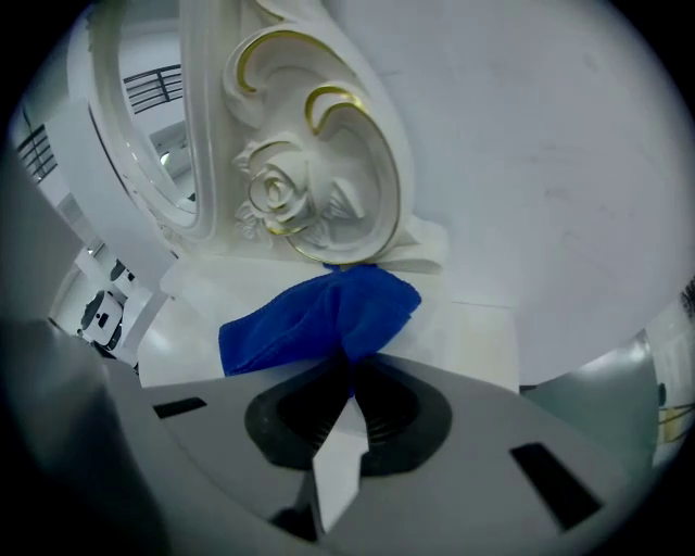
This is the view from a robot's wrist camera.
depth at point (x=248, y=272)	250 millimeters
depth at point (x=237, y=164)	102 millimeters
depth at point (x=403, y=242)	132 millimeters
